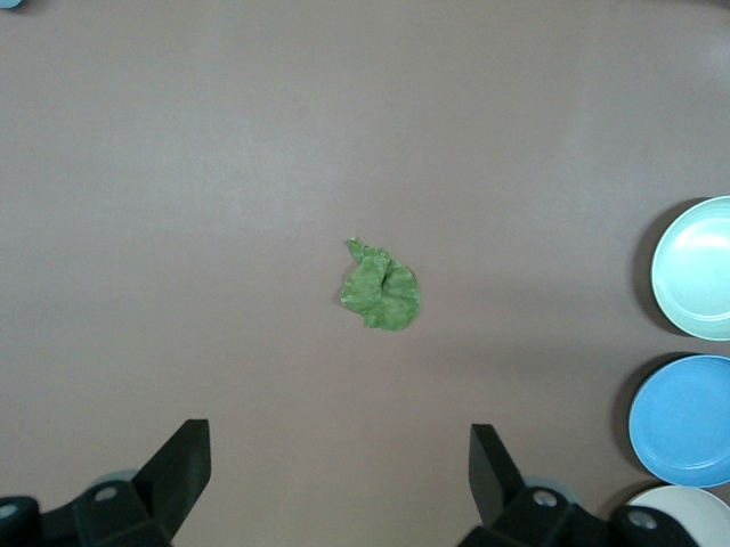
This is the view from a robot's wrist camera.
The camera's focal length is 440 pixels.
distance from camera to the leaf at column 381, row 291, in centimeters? That's 62.6 centimeters.
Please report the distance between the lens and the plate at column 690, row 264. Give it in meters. It's about 0.614 meters away.
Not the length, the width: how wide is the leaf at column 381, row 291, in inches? My estimate is 4.1 inches.
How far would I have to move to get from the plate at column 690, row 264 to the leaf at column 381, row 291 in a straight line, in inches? They're about 17.1 inches apart.
